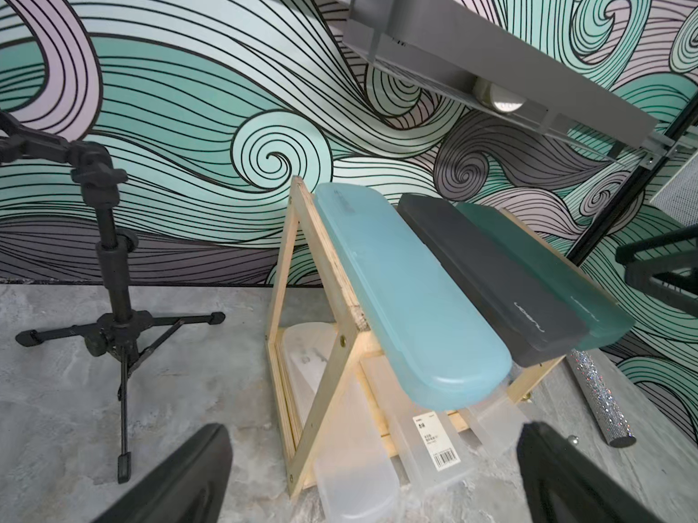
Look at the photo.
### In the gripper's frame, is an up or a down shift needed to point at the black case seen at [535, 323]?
down

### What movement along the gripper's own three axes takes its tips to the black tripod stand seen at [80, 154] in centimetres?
left 19.2, up 6.0, forward 14.5

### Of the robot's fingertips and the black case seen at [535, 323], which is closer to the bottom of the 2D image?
the robot's fingertips

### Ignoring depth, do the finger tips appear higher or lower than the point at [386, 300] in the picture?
lower

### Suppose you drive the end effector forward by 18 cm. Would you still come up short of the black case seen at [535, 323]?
no

